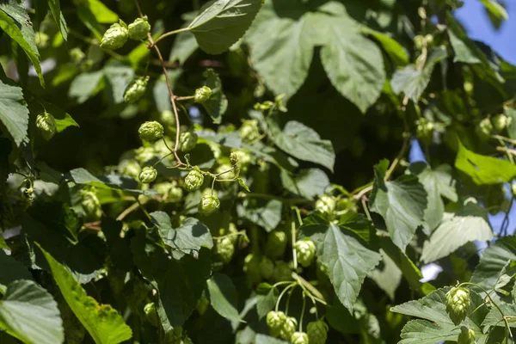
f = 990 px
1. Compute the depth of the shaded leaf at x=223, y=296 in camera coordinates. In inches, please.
31.5
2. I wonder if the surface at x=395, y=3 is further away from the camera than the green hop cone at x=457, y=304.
Yes
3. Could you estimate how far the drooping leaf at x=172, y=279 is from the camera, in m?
0.746
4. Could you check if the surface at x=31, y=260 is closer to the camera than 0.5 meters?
No
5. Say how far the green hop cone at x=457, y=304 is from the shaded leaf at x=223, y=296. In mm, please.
202
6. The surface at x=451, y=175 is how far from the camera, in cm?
90.0
